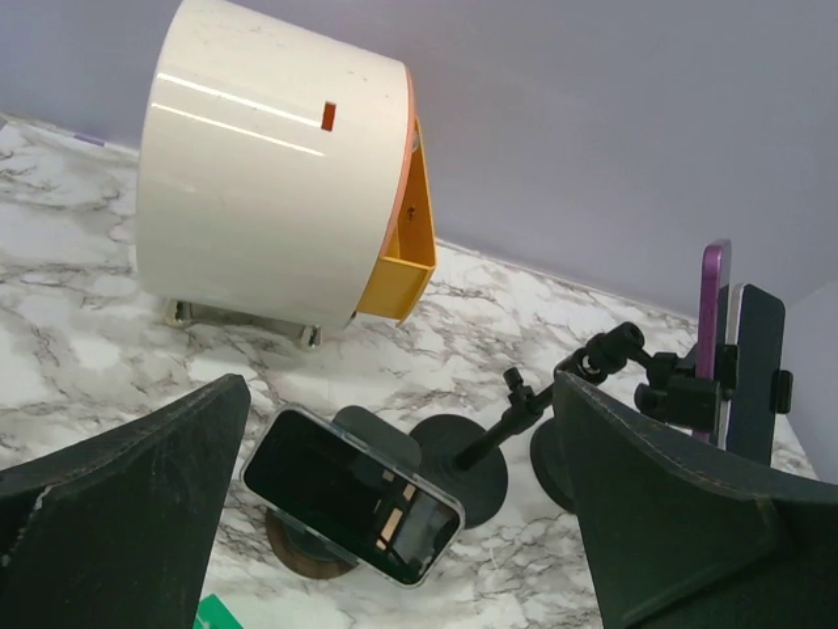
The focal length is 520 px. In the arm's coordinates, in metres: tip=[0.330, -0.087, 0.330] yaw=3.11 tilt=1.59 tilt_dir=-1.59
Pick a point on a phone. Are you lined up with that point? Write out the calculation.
Phone: pixel (324, 481)
Spot straight below the gripper: (231, 612)
Gap right in the image ~ 0.032 m
Gap up in the image ~ 0.066 m
Image right, in the arm's axes = (cos(yaw), sin(yaw)) = (cos(3.11), sin(3.11)) = (-1.000, 0.032)
Image up, in the arm's axes = (-sin(yaw), cos(yaw)) = (-0.032, -1.000)
Move = gap right * image right + gap up * image up = 0.032 * (-1.000, 0.032) + 0.066 * (-0.032, -1.000) = (-0.034, -0.065) m
Goal = tip + move = (0.330, -0.087) + (-0.034, -0.065) = (0.296, -0.152) m
Distance to move = sqrt((-0.034)**2 + (-0.065)**2) = 0.073 m
Lined up (within 0.02 m)? 0.073 >= 0.02, so no
